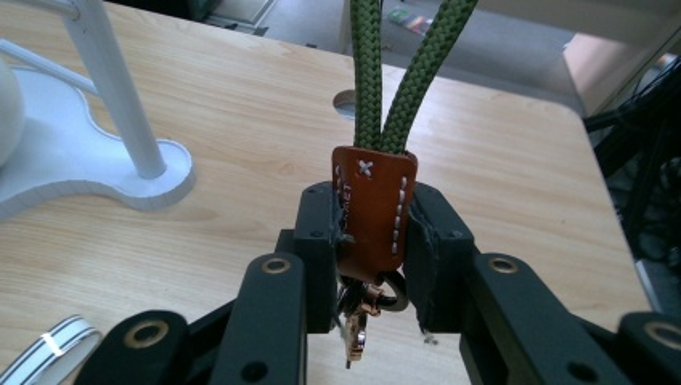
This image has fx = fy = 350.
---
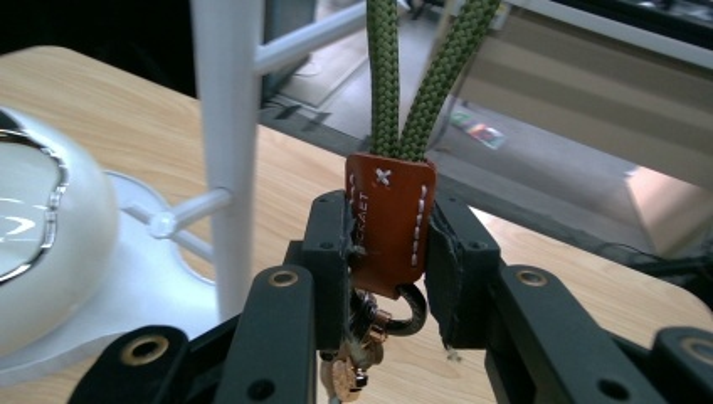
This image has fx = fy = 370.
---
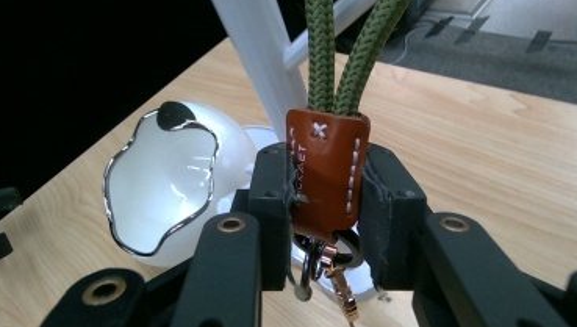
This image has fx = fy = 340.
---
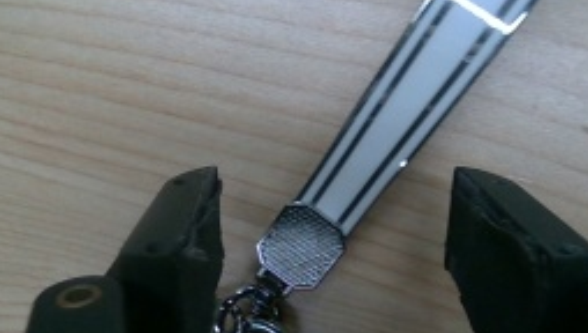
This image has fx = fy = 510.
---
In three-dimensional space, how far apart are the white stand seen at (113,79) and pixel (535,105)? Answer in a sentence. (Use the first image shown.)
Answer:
Measured in 3D, the distance from the white stand seen at (113,79) to pixel (535,105) is 0.408 metres.
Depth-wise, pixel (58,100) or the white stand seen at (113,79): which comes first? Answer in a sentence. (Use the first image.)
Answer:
Looking at pixel (58,100) and the white stand seen at (113,79), the camera sits closer to the white stand seen at (113,79).
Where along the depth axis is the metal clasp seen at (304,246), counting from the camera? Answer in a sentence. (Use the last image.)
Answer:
The metal clasp seen at (304,246) has a depth from the camera of 0.113 metres.
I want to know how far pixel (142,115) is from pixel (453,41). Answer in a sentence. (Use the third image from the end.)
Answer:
A straight line from pixel (142,115) to pixel (453,41) would be 0.408 metres long.
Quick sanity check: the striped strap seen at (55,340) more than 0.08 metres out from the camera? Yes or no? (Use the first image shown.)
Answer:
yes
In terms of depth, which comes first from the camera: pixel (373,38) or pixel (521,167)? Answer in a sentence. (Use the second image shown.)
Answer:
Between pixel (373,38) and pixel (521,167), the lens is nearest to pixel (373,38).
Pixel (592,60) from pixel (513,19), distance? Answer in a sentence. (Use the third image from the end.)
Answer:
Taking depth into account, pixel (592,60) and pixel (513,19) are 0.286 metres apart.
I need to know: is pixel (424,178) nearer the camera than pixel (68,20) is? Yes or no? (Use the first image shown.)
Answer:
no
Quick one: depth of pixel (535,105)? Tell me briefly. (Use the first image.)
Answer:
Along the camera's viewing axis, pixel (535,105) is 0.398 metres out.
